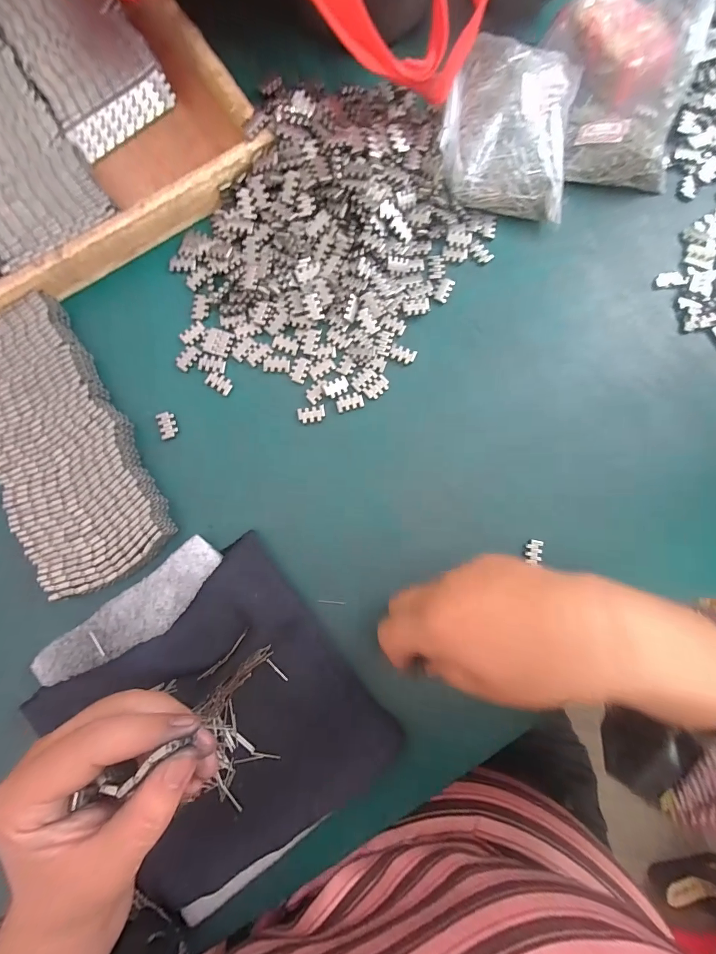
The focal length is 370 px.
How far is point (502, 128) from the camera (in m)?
0.271
